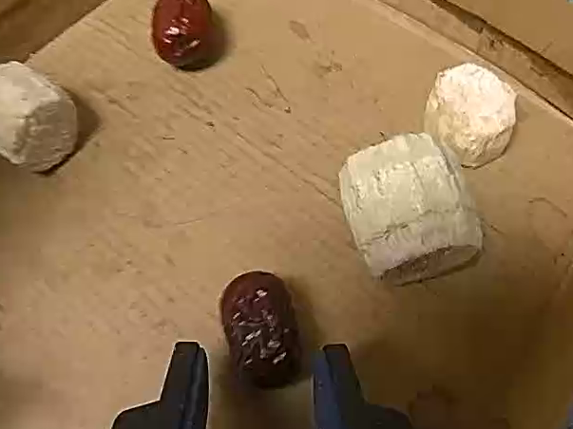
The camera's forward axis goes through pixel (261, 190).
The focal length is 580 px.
[request] Along the camera axes (x right, y down, z forward), how far is the dark red date from the camera in each direction? Give signed values in cm.
[reply] 0.2, 2.7, 12.9
